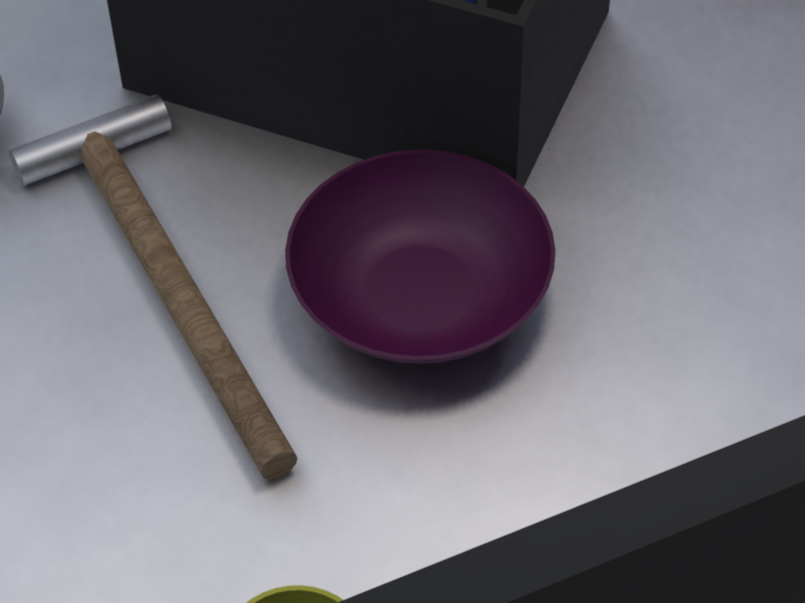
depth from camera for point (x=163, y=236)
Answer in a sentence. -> It's roughly 1.34 m from the lens.
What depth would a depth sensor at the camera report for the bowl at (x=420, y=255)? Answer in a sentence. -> It's roughly 1.35 m from the lens.
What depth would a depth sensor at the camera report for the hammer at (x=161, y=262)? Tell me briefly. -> Approximately 1.32 m.
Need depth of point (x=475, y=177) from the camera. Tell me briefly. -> 1.35 m or so.
